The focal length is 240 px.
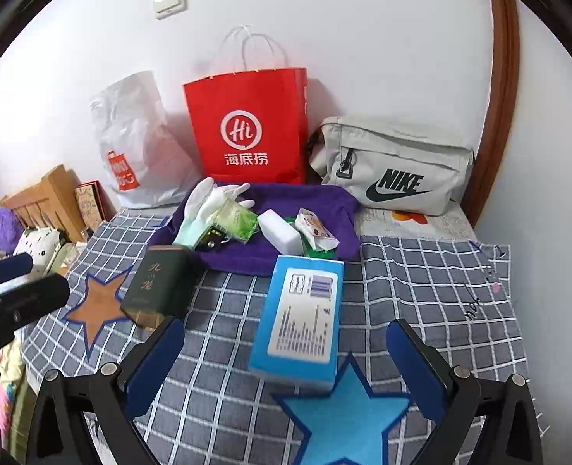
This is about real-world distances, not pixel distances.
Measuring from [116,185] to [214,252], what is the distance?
335 mm

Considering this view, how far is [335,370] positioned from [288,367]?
0.047 m

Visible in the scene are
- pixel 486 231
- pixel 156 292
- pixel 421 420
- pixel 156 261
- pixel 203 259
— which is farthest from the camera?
pixel 486 231

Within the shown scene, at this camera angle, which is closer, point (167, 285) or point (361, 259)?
point (167, 285)

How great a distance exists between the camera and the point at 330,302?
257 mm

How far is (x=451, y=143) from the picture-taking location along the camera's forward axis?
0.379 m

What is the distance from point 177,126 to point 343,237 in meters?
0.514

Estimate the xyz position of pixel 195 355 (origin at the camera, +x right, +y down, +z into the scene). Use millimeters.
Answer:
(-120, 160, 266)

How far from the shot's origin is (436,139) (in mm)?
389

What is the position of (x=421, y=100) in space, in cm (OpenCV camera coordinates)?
(31.7, -31.7, 43.4)

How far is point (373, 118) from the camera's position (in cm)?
49.1

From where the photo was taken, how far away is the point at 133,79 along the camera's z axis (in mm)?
314

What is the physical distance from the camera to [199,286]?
1.149ft

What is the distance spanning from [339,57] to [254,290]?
0.498 metres

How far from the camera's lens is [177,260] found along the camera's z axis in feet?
1.029

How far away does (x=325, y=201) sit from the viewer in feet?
1.551

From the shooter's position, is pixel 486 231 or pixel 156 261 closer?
pixel 156 261

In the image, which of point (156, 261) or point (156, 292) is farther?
point (156, 261)

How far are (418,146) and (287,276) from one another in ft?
1.197

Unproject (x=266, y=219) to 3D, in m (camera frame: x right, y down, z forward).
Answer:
(-0.031, -0.022, 0.383)

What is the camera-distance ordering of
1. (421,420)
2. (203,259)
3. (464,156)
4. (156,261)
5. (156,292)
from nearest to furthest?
(421,420) < (156,292) < (156,261) < (203,259) < (464,156)

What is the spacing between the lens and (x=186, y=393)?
0.736ft

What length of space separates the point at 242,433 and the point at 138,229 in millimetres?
460
